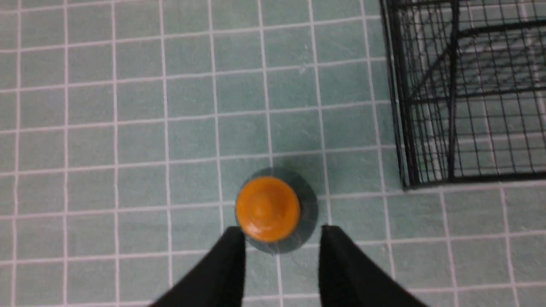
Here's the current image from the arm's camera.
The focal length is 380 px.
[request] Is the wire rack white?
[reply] No, the wire rack is black.
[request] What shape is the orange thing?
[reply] round
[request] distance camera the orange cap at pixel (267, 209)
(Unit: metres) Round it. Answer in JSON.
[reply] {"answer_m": 0.18}
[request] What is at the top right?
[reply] a black wire rack or basket
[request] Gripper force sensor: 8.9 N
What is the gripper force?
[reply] The gripper force is 8.9 N.
